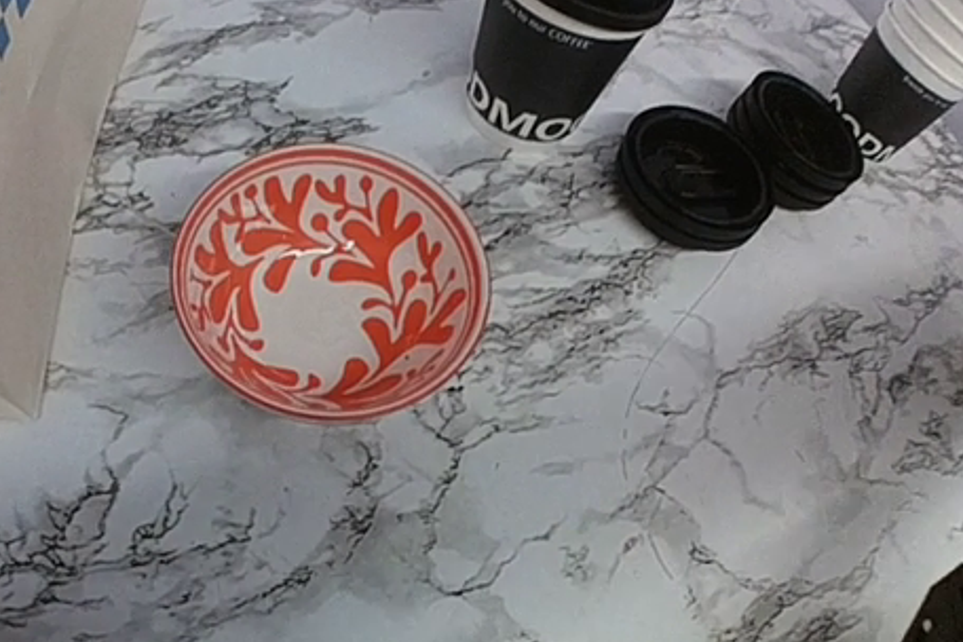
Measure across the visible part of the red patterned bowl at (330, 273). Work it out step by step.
True span ~ 11.3 cm
Opposite edges: (174, 282), (488, 282)
Apparent span = 488 - 174 = 314 px
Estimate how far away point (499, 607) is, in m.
0.266
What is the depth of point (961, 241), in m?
0.479
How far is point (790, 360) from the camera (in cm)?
36.5
